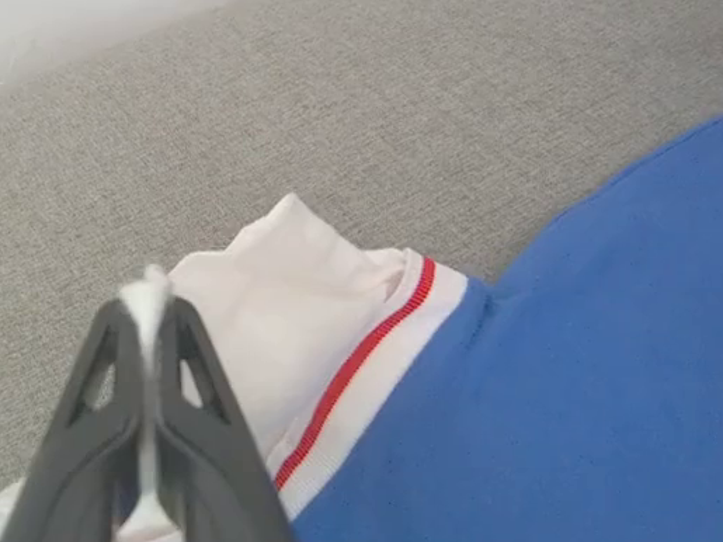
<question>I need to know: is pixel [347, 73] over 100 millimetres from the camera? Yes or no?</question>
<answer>Yes.</answer>
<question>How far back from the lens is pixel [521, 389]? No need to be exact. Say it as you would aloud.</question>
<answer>Two hundred twenty millimetres.</answer>
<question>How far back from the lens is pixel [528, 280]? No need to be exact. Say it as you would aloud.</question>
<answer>Two hundred forty-three millimetres.</answer>
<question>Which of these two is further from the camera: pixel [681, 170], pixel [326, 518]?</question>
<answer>Pixel [681, 170].</answer>
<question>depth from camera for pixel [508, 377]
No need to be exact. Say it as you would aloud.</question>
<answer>Two hundred twenty-one millimetres.</answer>
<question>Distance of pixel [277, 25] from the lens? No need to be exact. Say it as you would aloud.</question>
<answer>Three hundred twenty-three millimetres.</answer>
